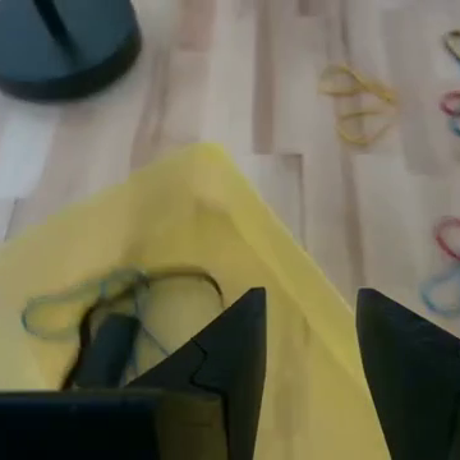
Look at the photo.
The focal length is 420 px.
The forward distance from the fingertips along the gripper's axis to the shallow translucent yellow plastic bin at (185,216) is 0.211 meters.
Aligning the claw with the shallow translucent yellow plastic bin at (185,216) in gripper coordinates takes 0.081 meters to the left and 0.042 meters down.
